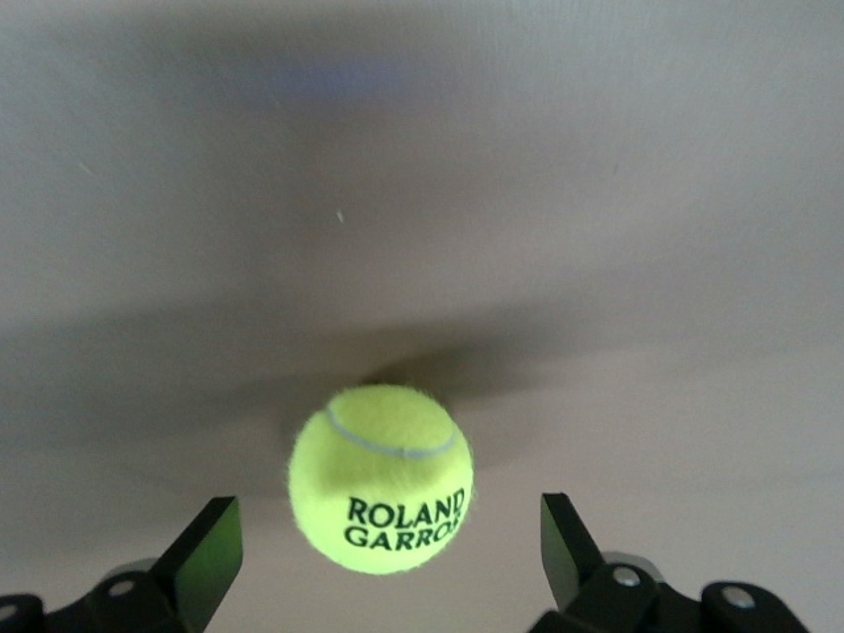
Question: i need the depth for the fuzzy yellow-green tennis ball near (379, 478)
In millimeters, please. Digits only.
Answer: 165

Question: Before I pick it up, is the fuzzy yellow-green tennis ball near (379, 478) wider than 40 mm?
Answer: Yes

